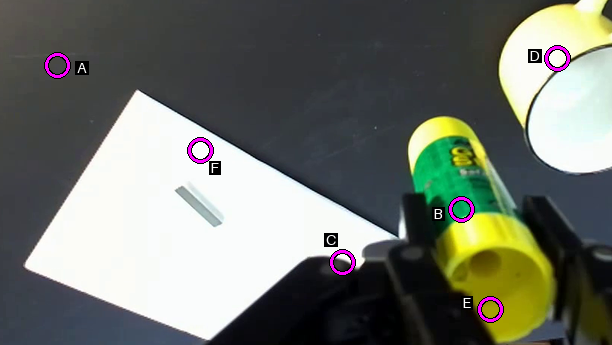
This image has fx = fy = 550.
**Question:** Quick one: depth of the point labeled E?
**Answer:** 149 mm

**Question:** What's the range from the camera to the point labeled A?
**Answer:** 414 mm

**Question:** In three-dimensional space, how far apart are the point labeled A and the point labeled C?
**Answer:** 355 mm

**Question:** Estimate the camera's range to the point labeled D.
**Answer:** 319 mm

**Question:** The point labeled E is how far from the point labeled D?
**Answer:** 225 mm

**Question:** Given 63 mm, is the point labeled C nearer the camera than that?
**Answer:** no

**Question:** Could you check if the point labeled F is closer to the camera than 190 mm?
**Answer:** no

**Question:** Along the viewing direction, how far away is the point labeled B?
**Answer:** 150 mm

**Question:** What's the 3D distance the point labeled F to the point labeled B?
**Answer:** 328 mm

